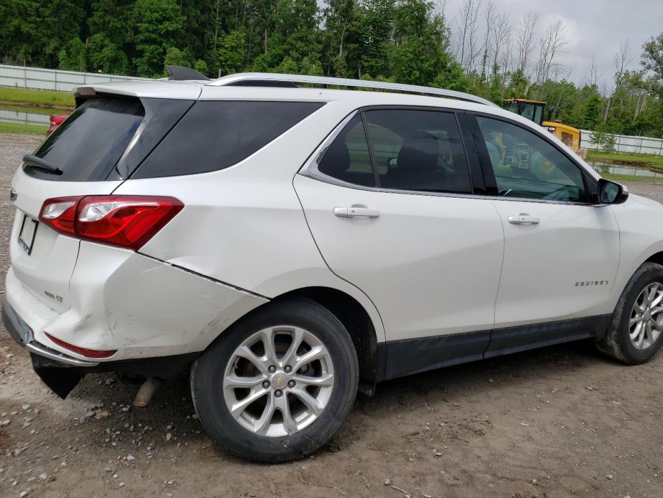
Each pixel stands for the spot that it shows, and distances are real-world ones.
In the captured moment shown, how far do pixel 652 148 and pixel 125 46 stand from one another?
196ft

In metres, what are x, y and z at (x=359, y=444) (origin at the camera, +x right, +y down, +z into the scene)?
(0.15, 1.05, 3.56)

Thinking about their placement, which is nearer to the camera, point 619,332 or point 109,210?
point 109,210

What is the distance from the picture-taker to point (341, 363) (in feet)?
11.0

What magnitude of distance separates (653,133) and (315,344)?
62615 millimetres

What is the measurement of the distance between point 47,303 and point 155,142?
0.88 meters

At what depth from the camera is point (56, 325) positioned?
2.95 metres

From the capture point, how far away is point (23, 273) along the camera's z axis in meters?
3.32

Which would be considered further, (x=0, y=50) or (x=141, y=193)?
(x=0, y=50)

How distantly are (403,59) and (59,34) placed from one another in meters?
45.8

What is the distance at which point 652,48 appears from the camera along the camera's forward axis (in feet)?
205

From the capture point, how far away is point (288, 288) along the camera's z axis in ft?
10.3

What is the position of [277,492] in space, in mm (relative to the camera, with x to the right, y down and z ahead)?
(-249, 1121, 3074)

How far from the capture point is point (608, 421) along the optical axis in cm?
402

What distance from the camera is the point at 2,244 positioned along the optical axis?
23.8 feet

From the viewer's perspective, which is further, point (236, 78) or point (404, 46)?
point (404, 46)

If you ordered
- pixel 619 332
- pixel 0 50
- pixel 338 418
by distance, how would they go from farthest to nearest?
pixel 0 50 → pixel 619 332 → pixel 338 418

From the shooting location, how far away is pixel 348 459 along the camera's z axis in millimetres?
3404

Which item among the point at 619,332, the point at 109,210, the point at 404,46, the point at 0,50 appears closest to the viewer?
the point at 109,210

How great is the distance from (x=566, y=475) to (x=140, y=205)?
2.47 metres

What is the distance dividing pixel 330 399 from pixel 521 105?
2465cm

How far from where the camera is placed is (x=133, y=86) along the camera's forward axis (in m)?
3.30

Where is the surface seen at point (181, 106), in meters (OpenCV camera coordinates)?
(-0.70, -0.66, 3.14)
